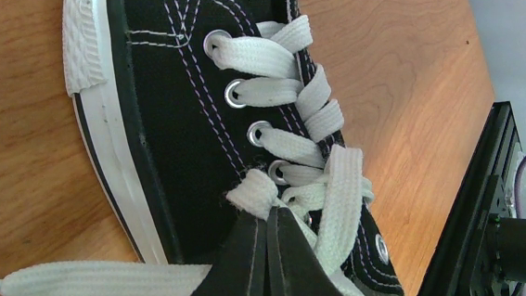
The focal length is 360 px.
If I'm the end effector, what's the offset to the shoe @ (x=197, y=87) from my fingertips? Left by 0.02 m, up by 0.03 m, forward by 0.03 m.
